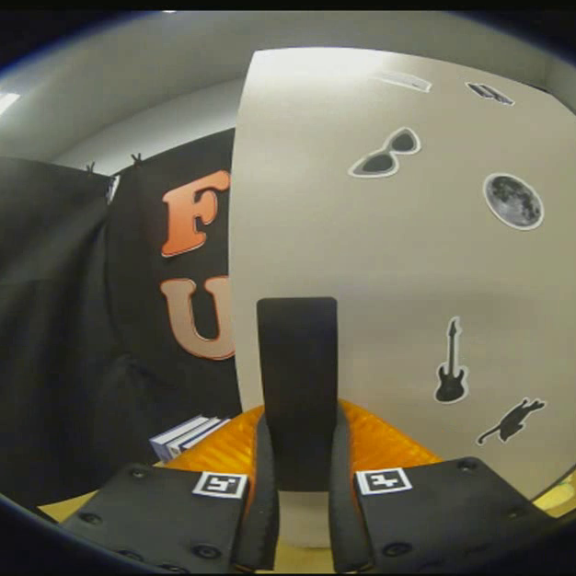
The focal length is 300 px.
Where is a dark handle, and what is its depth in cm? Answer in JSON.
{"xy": [298, 385], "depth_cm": 12.6}
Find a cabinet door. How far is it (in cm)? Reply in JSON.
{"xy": [442, 265], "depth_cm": 16.6}
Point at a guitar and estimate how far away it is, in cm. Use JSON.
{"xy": [451, 362], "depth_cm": 17.1}
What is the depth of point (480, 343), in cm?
16.7
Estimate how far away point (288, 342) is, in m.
0.12
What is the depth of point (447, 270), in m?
0.17
